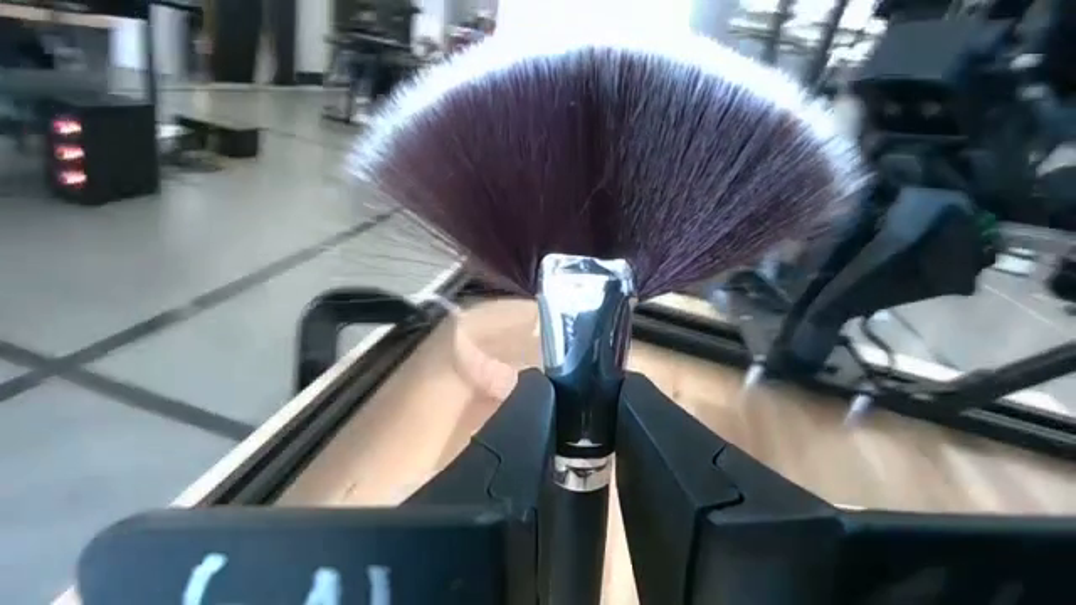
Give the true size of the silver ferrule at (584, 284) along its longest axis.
3.6 cm
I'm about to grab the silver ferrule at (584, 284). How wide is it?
1.5 cm
